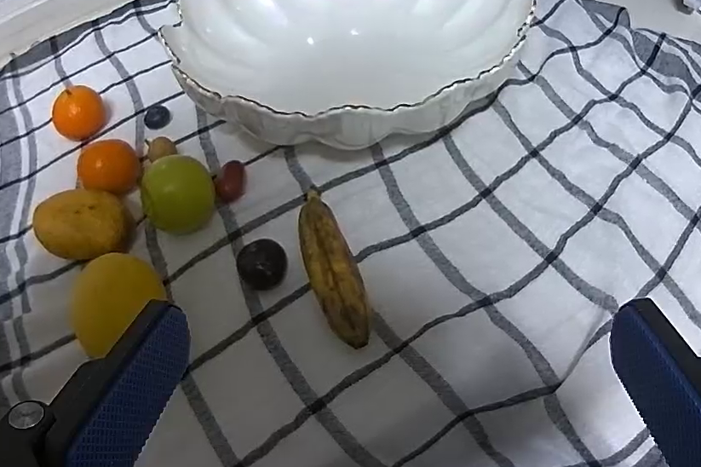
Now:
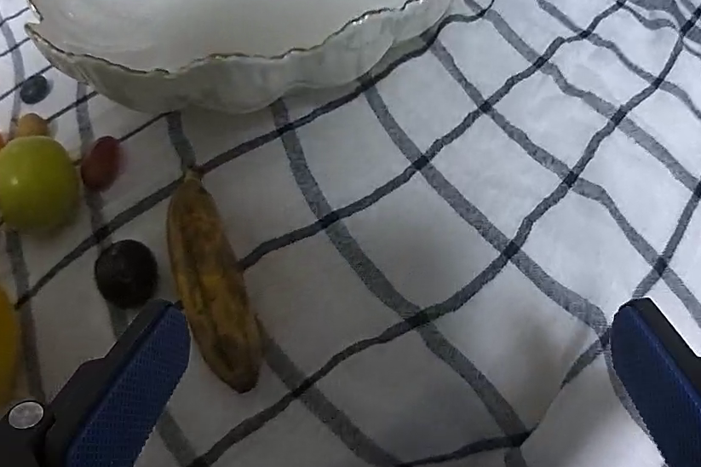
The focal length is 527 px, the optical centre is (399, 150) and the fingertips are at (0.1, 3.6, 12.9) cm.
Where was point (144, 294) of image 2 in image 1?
[276, 280]
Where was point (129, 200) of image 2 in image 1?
[257, 211]
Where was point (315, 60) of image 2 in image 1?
[416, 114]
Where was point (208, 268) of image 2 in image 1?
[337, 259]
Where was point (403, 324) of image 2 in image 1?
[473, 304]
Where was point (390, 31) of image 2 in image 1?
[469, 95]
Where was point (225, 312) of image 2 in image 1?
[350, 289]
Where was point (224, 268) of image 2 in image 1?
[348, 259]
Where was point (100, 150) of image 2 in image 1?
[230, 170]
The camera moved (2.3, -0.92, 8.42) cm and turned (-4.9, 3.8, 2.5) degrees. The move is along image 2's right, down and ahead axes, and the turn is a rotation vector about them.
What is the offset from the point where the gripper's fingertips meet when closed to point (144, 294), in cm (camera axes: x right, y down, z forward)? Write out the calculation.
Same point in image 1: (276, 280)
Lens distortion: too large to triangulate
Estimated depth: about 19.4 cm
Right of the camera: about -10.5 cm
Down from the camera: about 5.9 cm
Offset = (right, down, depth) - fingertips = (-10.5, 5.9, 19.4) - (0.1, 3.6, 12.9) = (-10.6, 2.3, 6.5) cm
Between the fingers? no
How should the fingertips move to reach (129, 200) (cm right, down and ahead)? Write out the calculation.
Same point in image 1: (257, 211)
Lens distortion: too large to triangulate
Estimated depth: about 23.6 cm
Right of the camera: about -13.3 cm
Down from the camera: about 2.5 cm
Offset = (right, down, depth) - fingertips = (-13.3, 2.5, 23.6) - (0.1, 3.6, 12.9) = (-13.4, -1.1, 10.7) cm
Between the fingers? no
